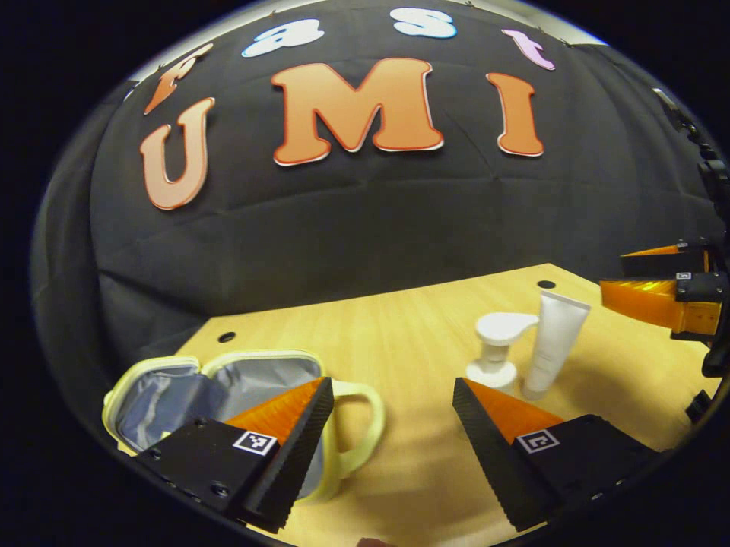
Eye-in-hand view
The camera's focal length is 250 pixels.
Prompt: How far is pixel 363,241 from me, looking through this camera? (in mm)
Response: 587 mm.

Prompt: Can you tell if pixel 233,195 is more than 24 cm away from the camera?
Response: Yes.

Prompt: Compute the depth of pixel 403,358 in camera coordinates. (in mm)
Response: 407 mm.

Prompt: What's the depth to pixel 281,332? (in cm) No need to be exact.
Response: 56 cm.

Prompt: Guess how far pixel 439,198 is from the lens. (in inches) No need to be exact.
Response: 21 in.

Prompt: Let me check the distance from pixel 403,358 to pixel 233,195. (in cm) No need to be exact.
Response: 56 cm.

